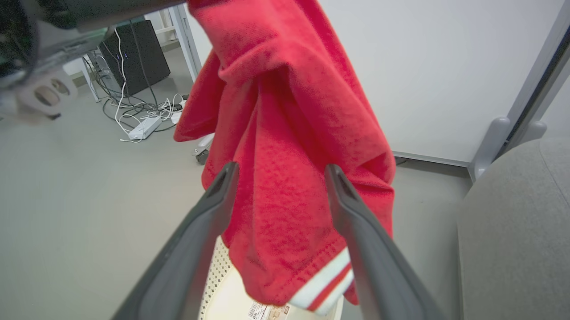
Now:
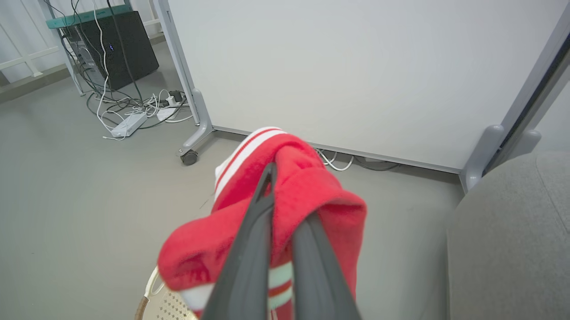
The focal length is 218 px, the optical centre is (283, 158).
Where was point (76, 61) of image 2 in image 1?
[93, 69]
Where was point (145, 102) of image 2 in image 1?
[159, 106]
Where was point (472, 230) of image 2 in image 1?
[481, 214]
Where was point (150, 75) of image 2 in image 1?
[162, 81]
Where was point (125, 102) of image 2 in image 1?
[140, 107]
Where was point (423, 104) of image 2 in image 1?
[430, 99]
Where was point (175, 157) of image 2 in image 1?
[190, 157]
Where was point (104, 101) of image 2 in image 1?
[120, 106]
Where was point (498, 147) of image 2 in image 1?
[504, 140]
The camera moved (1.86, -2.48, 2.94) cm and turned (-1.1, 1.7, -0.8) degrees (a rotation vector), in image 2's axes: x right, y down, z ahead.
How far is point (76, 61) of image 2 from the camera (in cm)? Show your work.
Same point in image 1: (93, 69)
Lens distortion: too large to triangulate
Depth ~ 137.2 cm
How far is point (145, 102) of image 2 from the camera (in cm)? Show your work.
Same point in image 1: (159, 106)
Lens distortion: small
Corrected for the turn = (159, 106) rotated by (1.1, -1.7, 0.8) degrees = (150, 99)
Parallax in x = 150 - 145 = 5 px, too small to triangulate
Depth ~ 136.7 cm
